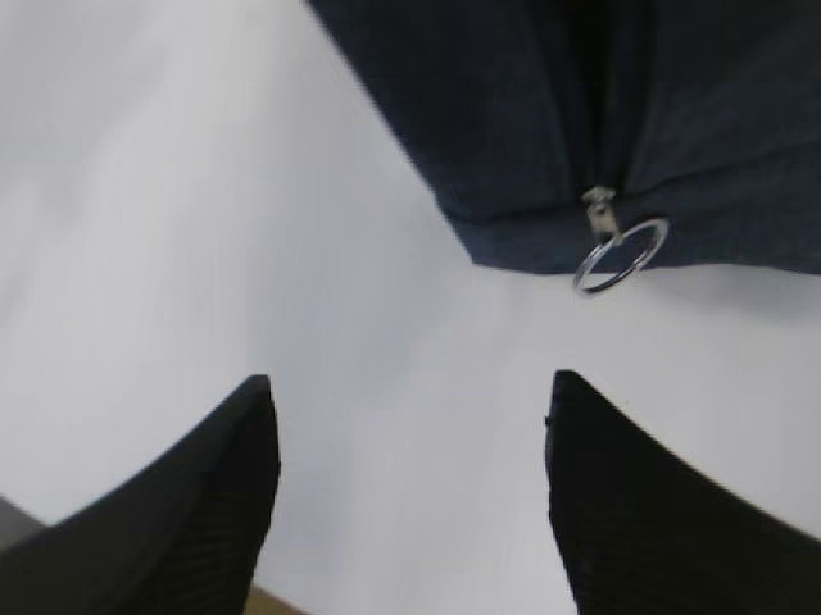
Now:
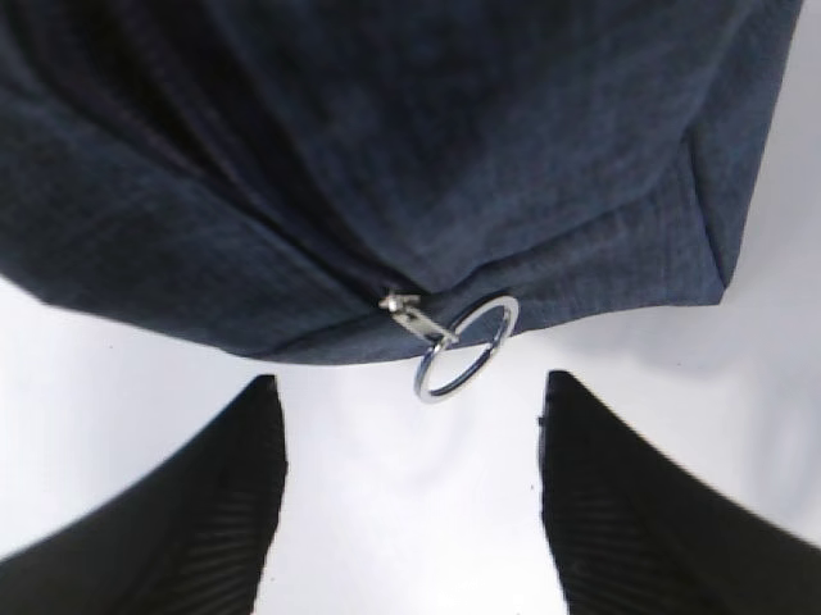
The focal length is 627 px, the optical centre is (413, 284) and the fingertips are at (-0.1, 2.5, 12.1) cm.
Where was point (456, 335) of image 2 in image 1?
[621, 239]
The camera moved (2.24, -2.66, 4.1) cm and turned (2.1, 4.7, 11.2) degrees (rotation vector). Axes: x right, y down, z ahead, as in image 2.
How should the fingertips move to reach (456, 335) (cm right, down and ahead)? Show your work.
Same point in image 1: (621, 239)
Lens distortion: small
Without the rotation = (621, 239) rotated by (-2.1, -4.7, -11.2) degrees = (555, 229)
Parallax in y = 229 - 335 = -106 px
Pixels from centre = 229 - 284 = -55 px
Depth = (focal length * move down - pixels from centre * move ahead) / parallax = (627 * (-2.66) - (-55) * 4.1) / (-106) = (-1667.82 - (-225.5)) / (-106) = -1442.32 / (-106) = 13.6 cm
Right of the camera = (x - centre x) * depth / focal length = (456 - 413) * 13.6 / 627 = 0.9 cm
Down from the camera = (y - centre y) * depth / focal length = (335 - 284) * 13.6 / 627 = 1.1 cm
Offset = (right, down, depth) - fingertips = (0.9, 1.1, 13.6) - (-0.1, 2.5, 12.1) = (1.0, -1.4, 1.5) cm
Between the fingers? no
